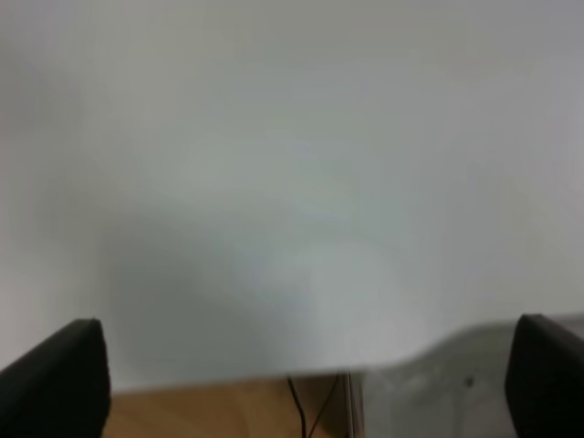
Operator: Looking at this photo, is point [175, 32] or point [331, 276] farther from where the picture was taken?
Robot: Point [331, 276]
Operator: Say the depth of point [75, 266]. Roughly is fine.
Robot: 0.27 m
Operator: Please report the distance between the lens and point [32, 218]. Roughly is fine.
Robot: 0.26 m
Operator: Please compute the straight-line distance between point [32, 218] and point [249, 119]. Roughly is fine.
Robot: 0.11 m
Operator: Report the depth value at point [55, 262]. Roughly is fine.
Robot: 0.27 m
